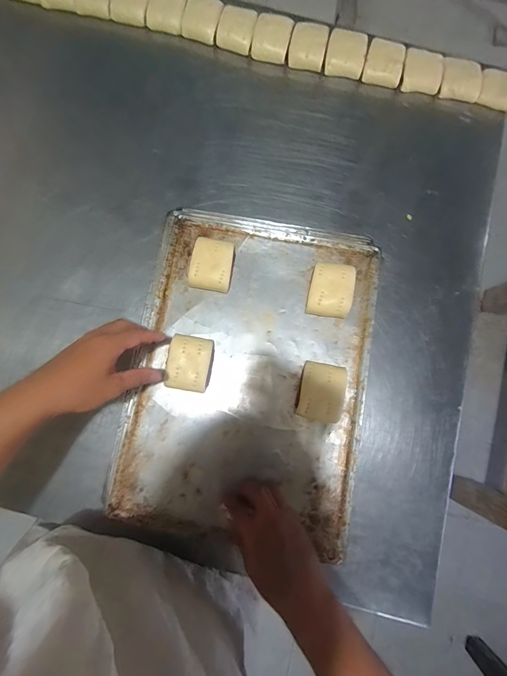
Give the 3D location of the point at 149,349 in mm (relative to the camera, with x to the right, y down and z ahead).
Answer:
(-154, 16, 475)

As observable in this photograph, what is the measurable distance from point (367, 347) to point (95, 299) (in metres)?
0.436

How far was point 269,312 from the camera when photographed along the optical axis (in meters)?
0.487

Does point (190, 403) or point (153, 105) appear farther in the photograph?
point (153, 105)

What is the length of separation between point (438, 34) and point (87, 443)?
7.577 ft

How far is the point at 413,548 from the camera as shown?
1.525 ft

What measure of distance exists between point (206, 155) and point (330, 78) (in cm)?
27.9

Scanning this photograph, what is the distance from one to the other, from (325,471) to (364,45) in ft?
2.398

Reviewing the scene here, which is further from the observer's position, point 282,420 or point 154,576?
point 282,420

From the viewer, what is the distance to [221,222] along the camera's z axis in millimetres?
511

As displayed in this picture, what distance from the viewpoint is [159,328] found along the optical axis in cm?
48.7

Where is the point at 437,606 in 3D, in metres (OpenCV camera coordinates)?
(0.756, 1.102, 1.323)

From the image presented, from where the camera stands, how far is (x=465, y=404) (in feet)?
4.643

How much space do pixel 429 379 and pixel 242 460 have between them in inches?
12.44

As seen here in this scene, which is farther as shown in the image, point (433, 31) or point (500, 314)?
point (433, 31)

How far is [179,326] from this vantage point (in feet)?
1.588

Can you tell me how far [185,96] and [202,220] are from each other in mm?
252

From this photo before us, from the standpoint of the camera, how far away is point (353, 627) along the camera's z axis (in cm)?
32.0

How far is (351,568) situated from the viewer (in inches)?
18.40

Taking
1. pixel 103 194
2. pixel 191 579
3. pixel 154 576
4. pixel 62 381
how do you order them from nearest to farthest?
pixel 62 381 → pixel 154 576 → pixel 191 579 → pixel 103 194

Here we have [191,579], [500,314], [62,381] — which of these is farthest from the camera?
[500,314]

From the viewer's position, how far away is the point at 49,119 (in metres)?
0.586

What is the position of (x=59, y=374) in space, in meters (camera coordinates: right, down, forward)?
(-0.195, 0.037, 0.323)
